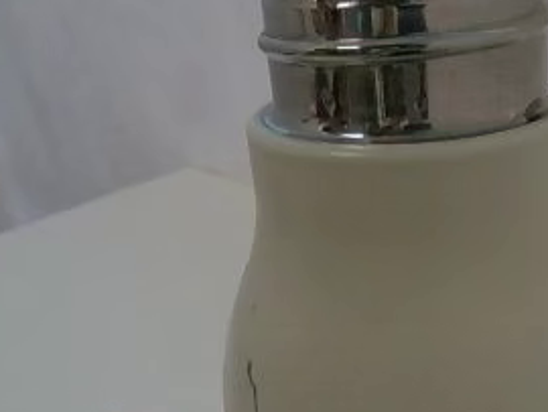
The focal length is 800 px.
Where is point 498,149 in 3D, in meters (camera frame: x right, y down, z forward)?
(0.029, -0.007, 0.100)

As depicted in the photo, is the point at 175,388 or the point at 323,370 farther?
the point at 175,388

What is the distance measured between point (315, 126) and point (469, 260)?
27 mm

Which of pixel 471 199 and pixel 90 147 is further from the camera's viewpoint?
pixel 90 147

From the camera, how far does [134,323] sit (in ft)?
1.740

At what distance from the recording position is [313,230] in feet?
0.354

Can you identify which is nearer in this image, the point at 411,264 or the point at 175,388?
the point at 411,264

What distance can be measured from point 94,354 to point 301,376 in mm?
409

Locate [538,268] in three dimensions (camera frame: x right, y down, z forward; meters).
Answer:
(0.036, 0.008, 0.106)

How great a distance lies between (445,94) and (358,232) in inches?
0.82

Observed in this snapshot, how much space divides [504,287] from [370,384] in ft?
0.074

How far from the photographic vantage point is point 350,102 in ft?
0.338

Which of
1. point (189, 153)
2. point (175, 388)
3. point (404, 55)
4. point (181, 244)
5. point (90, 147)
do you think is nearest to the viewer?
point (404, 55)

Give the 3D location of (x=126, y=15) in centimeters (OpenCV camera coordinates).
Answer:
(-12.4, -16.4, 74.3)

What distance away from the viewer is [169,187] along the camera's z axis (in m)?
0.763

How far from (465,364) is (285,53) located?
4.8cm

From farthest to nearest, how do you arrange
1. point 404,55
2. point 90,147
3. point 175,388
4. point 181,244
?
1. point 90,147
2. point 181,244
3. point 175,388
4. point 404,55

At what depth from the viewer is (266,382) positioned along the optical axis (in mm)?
116

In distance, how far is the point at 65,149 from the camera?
90.0 cm

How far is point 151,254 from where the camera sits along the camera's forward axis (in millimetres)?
630

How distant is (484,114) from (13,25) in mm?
845

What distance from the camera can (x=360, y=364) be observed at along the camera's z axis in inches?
4.21

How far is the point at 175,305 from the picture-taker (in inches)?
21.59
